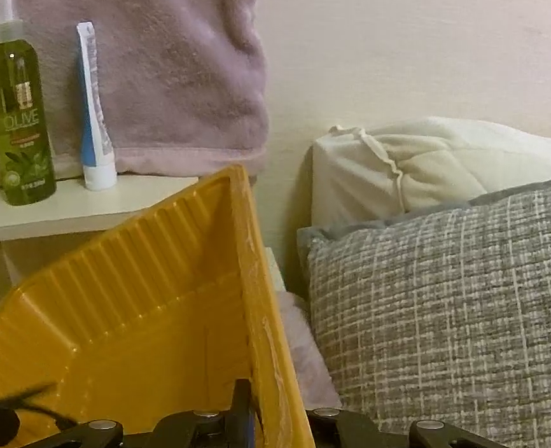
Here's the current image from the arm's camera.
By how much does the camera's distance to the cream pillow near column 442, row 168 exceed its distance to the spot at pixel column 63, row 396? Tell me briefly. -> About 3.3 inches further away.
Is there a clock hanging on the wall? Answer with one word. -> No
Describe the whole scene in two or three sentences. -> A yellow-orange plastic tub fills the lower left, in front of a pale shelf holding a green bottle and a white and blue tube. A pinkish-purple towel hangs behind the shelf. On the right, a grey pillow and a cream one rest against a pale wall.
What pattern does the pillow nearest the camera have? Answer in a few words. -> Grey and white woven check
